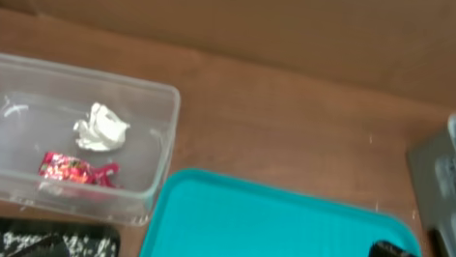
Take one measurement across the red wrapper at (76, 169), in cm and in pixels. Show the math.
Real size ≈ 10.4 cm
Endpoints: (41, 163), (110, 176)
Apparent size = √((110 − 41)² + (176 − 163)²) = 70 px
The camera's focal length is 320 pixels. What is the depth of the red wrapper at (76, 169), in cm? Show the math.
Depth = focal length × real size / apparent size = 320 × 10.4 / 70 = 47.5 cm
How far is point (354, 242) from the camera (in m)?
0.490
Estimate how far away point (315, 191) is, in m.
0.533
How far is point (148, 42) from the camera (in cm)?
67.8
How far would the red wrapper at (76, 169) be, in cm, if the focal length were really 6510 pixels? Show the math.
Depth = focal length × real size / apparent size = 6510 × 10.4 / 70 = 967.2 cm
